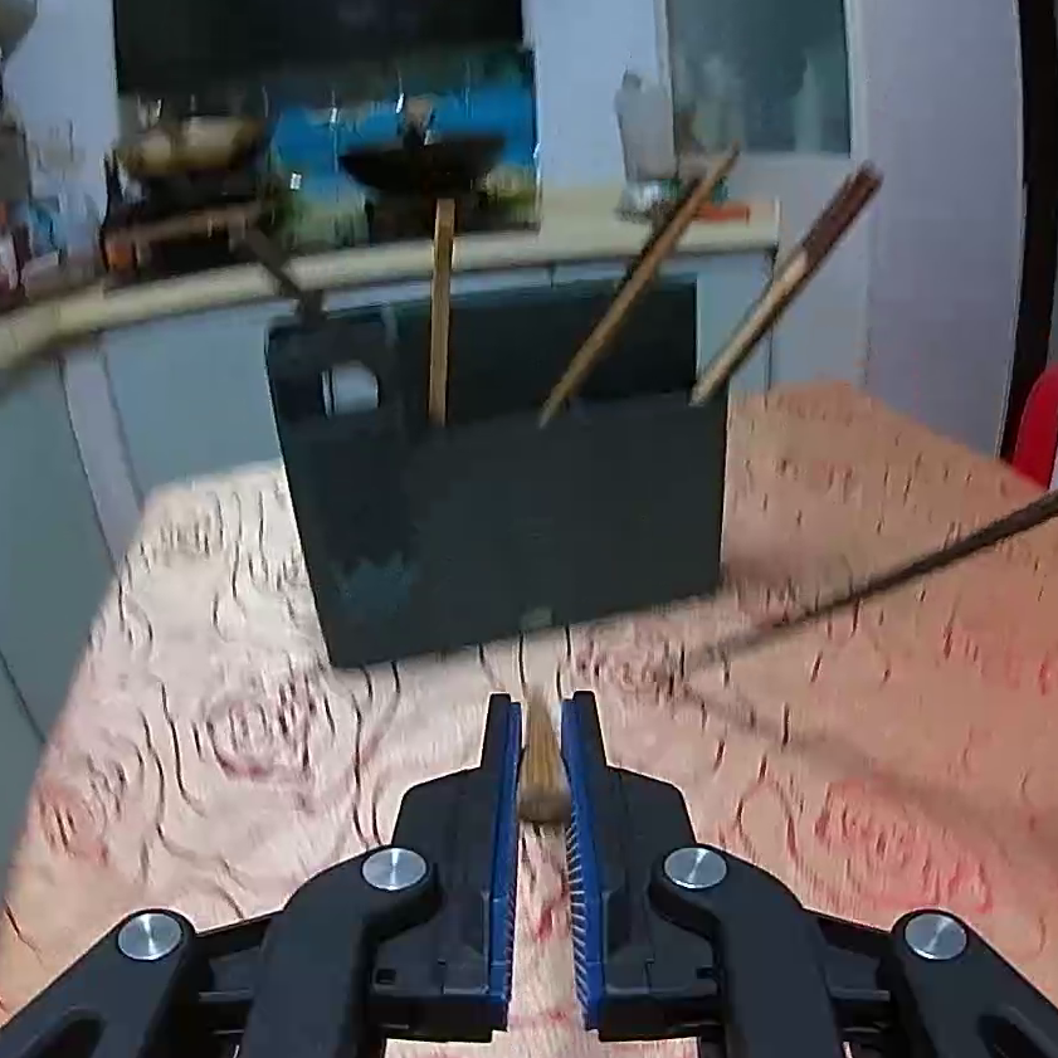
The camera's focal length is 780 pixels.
If you trim the photo inward from its right edge, which gets cut off first, the brown chopstick at (862, 186) or the light wooden chopstick at (688, 209)?
[1] the brown chopstick
[2] the light wooden chopstick
-> 1
In image terms, which way, left or right, should the gripper shift to go from the brown chopstick at (862, 186) over to the light wooden chopstick at (688, 209)?
[1] right
[2] left
-> 2
